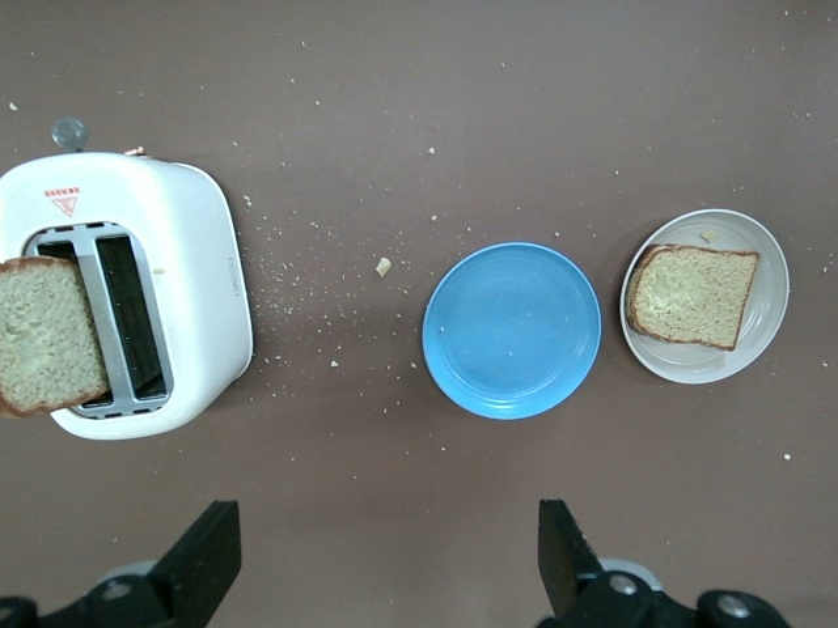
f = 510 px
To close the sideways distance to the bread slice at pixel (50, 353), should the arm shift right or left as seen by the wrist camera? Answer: Left
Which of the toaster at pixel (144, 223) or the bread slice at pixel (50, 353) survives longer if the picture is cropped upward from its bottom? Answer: The toaster
